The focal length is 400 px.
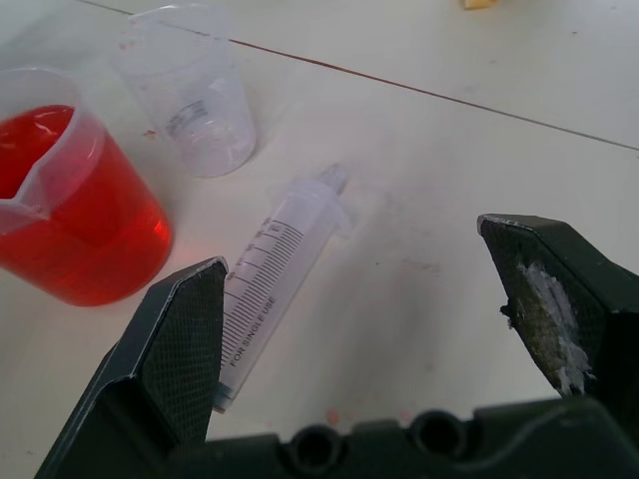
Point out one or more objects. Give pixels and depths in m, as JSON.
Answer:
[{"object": "syringe", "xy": [271, 284], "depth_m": 0.199}]

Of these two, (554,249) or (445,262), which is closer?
(554,249)

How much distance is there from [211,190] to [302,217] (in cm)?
7.1

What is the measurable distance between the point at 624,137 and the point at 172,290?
0.938ft

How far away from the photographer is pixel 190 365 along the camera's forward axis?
0.073m

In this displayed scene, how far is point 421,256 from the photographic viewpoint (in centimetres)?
21.3

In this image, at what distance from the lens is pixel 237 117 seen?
0.816 ft

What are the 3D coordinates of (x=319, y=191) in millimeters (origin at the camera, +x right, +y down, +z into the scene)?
(3, -27, 227)

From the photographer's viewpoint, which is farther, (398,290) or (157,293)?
(398,290)

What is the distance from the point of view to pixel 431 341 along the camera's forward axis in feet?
0.618

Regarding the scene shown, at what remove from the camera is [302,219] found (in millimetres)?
219

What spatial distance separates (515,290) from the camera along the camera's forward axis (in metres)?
0.086

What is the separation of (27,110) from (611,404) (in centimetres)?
24.6

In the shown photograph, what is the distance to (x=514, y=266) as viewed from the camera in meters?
0.085

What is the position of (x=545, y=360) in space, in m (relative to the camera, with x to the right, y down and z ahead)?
(0.045, 0.024, 0.076)

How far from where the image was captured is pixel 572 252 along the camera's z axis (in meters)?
0.068

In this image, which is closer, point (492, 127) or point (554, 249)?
point (554, 249)
